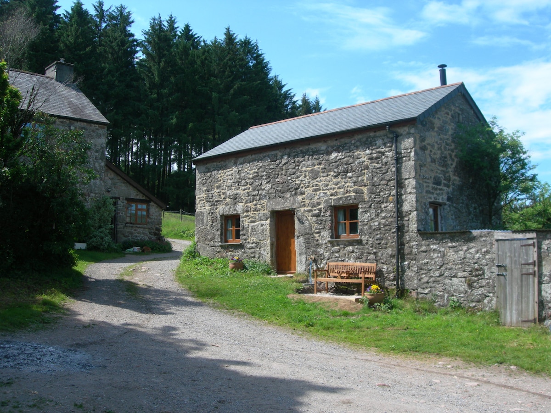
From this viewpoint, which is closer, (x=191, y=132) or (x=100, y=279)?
(x=100, y=279)

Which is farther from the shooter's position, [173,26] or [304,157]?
[173,26]

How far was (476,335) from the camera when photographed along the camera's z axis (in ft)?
27.5

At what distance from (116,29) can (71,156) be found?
2959 centimetres

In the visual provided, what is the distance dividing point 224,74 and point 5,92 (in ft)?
94.2

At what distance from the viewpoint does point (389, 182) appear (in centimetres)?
1193

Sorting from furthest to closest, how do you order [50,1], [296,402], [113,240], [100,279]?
[50,1] → [113,240] → [100,279] → [296,402]

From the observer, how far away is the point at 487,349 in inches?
298

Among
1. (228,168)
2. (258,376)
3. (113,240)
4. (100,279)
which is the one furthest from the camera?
(113,240)

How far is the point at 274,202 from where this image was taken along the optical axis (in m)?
14.4

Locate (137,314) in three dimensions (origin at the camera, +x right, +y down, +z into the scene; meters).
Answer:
(-2.90, 2.26, 9.55)

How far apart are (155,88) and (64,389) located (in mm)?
34097

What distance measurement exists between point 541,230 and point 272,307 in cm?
581

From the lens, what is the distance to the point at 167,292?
1207cm

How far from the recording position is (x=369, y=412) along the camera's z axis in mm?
4766

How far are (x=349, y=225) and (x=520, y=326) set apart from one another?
200 inches

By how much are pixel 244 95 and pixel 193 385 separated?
34.6 meters

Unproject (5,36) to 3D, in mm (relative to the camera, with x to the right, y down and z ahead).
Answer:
(-13515, -8486, 22750)

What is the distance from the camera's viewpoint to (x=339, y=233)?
42.8 ft

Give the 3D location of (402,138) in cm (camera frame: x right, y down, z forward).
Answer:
(329, -177, 1182)

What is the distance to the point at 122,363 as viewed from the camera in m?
6.08

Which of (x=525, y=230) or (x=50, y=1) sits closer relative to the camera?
(x=525, y=230)

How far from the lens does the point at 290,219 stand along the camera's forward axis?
1441 centimetres
